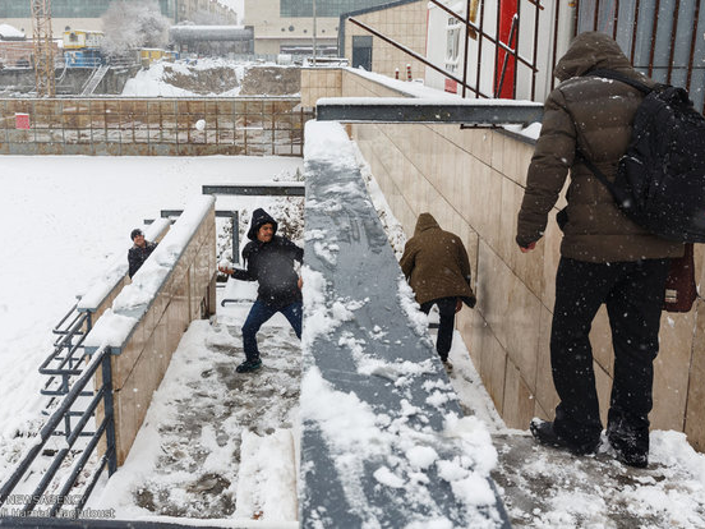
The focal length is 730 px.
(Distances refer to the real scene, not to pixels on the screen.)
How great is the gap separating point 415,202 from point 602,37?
7.80 metres

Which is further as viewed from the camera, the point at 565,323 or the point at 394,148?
the point at 394,148

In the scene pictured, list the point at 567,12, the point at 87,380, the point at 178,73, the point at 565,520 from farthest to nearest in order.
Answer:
the point at 178,73
the point at 567,12
the point at 87,380
the point at 565,520

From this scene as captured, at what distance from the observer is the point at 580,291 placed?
2.82 meters

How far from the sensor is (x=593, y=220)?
2721mm

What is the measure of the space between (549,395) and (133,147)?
24.1m

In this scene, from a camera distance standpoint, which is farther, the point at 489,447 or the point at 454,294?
the point at 454,294

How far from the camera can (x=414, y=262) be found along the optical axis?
6.49m

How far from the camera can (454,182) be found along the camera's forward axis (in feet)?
25.8

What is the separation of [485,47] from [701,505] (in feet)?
24.7

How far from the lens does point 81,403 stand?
822cm

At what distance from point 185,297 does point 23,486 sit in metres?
2.23

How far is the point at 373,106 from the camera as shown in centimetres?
478

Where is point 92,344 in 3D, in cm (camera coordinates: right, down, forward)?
(-159, 49, 444)

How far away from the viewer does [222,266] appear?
6.47 meters

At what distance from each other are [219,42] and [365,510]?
8275cm

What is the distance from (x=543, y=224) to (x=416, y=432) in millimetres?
1153

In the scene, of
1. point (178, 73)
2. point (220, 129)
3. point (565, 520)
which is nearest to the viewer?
point (565, 520)

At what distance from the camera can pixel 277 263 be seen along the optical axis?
627cm

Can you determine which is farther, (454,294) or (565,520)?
(454,294)

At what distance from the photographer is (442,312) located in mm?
6458

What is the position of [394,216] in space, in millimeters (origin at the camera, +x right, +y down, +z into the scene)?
(746, -862, 13173)

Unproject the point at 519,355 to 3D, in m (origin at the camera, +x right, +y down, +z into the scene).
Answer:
(1.27, 0.70, 5.62)
